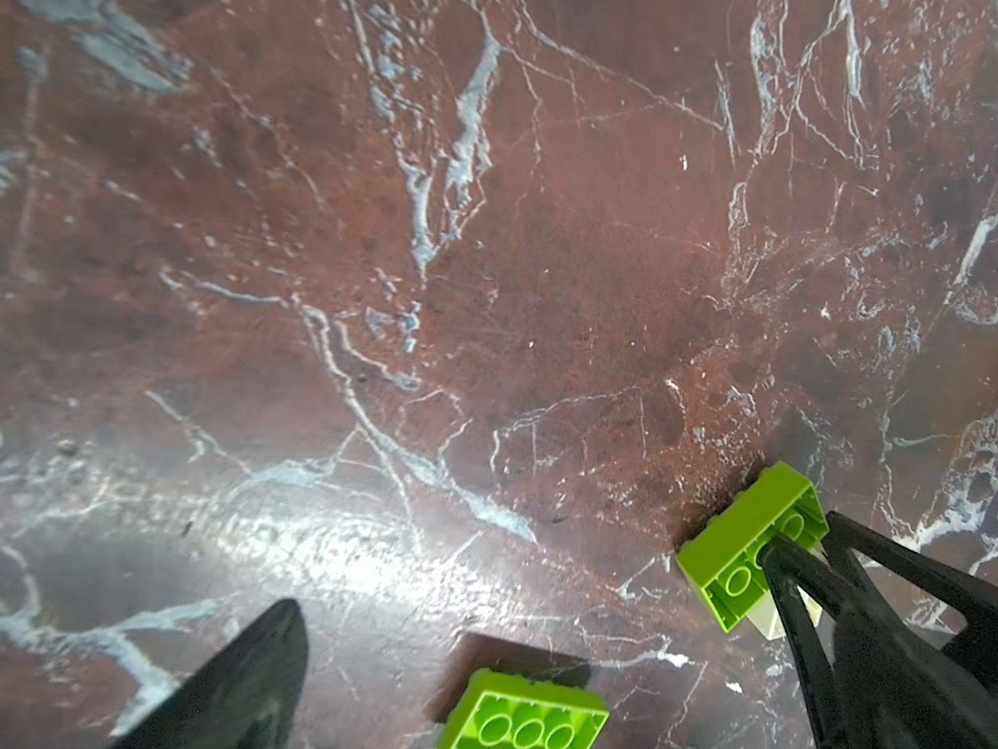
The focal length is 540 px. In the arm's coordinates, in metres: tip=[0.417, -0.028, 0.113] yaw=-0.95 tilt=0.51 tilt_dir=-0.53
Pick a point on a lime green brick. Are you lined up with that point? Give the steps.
Lime green brick: at (776, 507)
Where the gripper would land: (441, 406)
Offset right in the picture ≈ 0.133 m
Offset up in the picture ≈ -0.062 m
Picture right, in the arm's axes = (cos(yaw), sin(yaw)) = (cos(-0.95), sin(-0.95)) = (0.582, -0.813)
Picture up, in the arm's axes = (-sin(yaw), cos(yaw)) = (0.813, 0.582)
Move = offset right × picture right + offset up × picture up = 0.133 × (0.582, -0.813) + (-0.062) × (0.813, 0.582) = (0.027, -0.144) m
New position = tip + move = (0.417, -0.028) + (0.027, -0.144) = (0.444, -0.172) m
Length of the move = √(0.027² + (-0.144)²) = 0.147 m
Lined up (within 0.02 m)? 0.147 ≥ 0.02, so no
